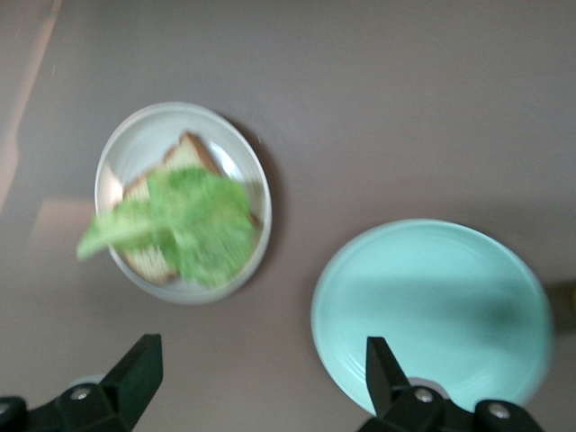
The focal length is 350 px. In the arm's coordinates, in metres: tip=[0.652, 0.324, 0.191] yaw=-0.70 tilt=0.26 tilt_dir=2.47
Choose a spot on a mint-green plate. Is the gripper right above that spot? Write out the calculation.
Mint-green plate: pixel (459, 308)
Spot straight below the gripper: (326, 253)
Gap right in the picture ≈ 0.124 m
Gap up in the picture ≈ -0.045 m
Picture right, in the arm's axes = (cos(yaw), sin(yaw)) = (cos(-0.70), sin(-0.70)) = (0.765, -0.644)
Picture up, in the arm's axes = (-sin(yaw), cos(yaw)) = (0.644, 0.765)
Move = gap right × picture right + gap up × picture up = 0.124 × (0.765, -0.644) + (-0.045) × (0.644, 0.765) = (0.066, -0.114) m
New position = tip + move = (0.652, 0.324) + (0.066, -0.114) = (0.718, 0.210) m
Distance to move = √(0.066² + (-0.114)²) = 0.132 m
Lined up (within 0.02 m)? 0.132 ≥ 0.02, so no
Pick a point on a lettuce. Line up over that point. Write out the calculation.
Lettuce: pixel (194, 216)
Spot straight below the gripper: (326, 253)
Gap right in the picture ≈ -0.119 m
Gap up in the picture ≈ 0.041 m
Picture right, in the arm's axes = (cos(yaw), sin(yaw)) = (cos(-0.70), sin(-0.70)) = (0.765, -0.644)
Picture up, in the arm's axes = (-sin(yaw), cos(yaw)) = (0.644, 0.765)
Move = gap right × picture right + gap up × picture up = -0.119 × (0.765, -0.644) + 0.041 × (0.644, 0.765) = (-0.065, 0.108) m
New position = tip + move = (0.652, 0.324) + (-0.065, 0.108) = (0.587, 0.432) m
Distance to move = √((-0.065)² + 0.108²) = 0.126 m
Lined up to begin with (within 0.02 m)? 0.126 ≥ 0.02, so no
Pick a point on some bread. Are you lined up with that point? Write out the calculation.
Bread: pixel (148, 263)
Spot straight below the gripper: (326, 253)
Gap right in the picture ≈ -0.187 m
Gap up in the picture ≈ -0.012 m
Picture right, in the arm's axes = (cos(yaw), sin(yaw)) = (cos(-0.70), sin(-0.70)) = (0.765, -0.644)
Picture up, in the arm's axes = (-sin(yaw), cos(yaw)) = (0.644, 0.765)
Move = gap right × picture right + gap up × picture up = -0.187 × (0.765, -0.644) + (-0.012) × (0.644, 0.765) = (-0.151, 0.111) m
New position = tip + move = (0.652, 0.324) + (-0.151, 0.111) = (0.501, 0.435) m
Distance to move = √((-0.151)² + 0.111²) = 0.187 m
Lined up (within 0.02 m)? 0.187 ≥ 0.02, so no
